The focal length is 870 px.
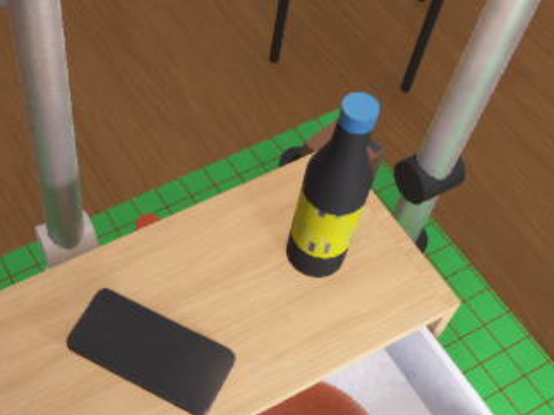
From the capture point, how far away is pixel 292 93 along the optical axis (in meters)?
2.47

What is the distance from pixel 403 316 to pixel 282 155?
0.49m

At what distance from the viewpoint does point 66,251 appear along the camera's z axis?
1042 mm

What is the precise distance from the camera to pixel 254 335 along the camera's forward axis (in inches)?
33.15

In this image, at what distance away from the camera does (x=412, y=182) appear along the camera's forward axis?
110.0 cm

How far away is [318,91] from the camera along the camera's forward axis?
2481 mm

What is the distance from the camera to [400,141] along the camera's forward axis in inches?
95.08

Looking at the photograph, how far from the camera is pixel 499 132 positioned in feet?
8.11

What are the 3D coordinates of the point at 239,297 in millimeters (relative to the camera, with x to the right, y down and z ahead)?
(-37, 89, 862)

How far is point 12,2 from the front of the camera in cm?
69.8

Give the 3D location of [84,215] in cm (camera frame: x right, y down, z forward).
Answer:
(-23.8, 1.0, 106.2)
